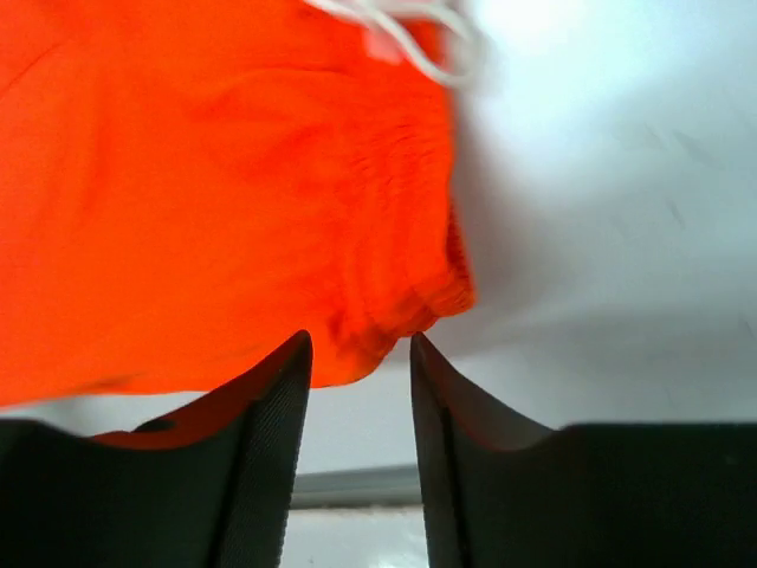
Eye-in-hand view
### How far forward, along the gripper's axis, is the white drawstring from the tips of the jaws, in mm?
134 mm

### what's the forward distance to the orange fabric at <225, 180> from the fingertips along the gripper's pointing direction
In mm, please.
142 mm

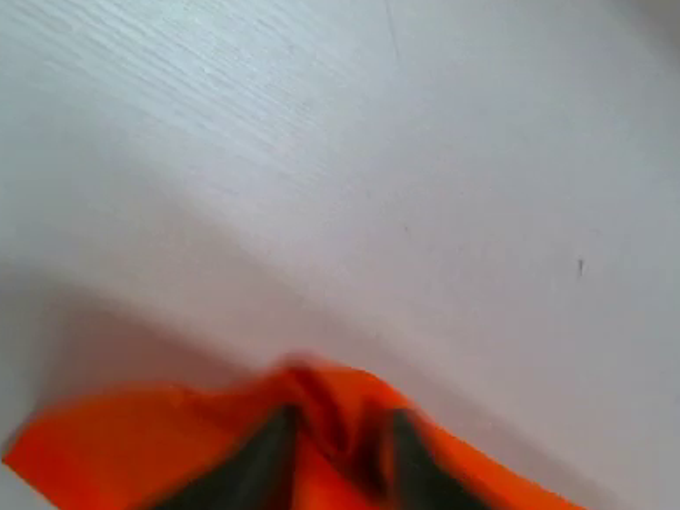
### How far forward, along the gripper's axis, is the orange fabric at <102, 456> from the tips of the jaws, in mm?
76 mm

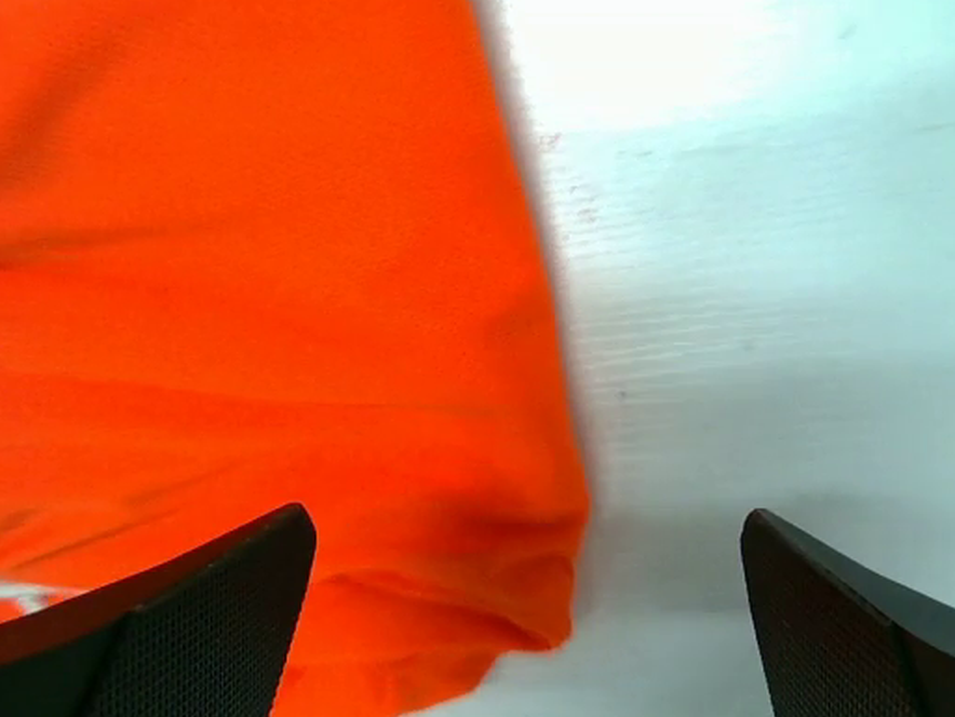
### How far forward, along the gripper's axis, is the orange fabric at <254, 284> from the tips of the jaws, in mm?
86 mm

